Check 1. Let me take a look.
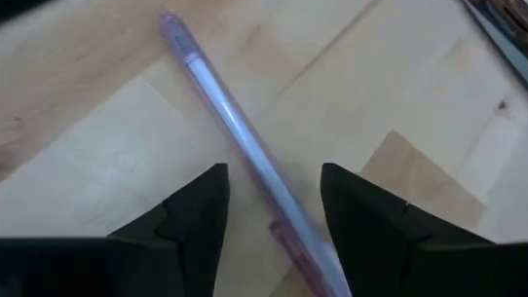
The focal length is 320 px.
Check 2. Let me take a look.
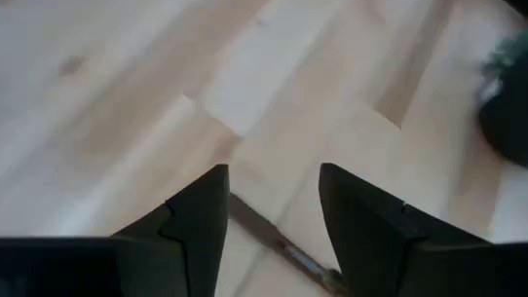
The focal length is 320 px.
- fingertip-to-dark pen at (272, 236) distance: 0.07 meters
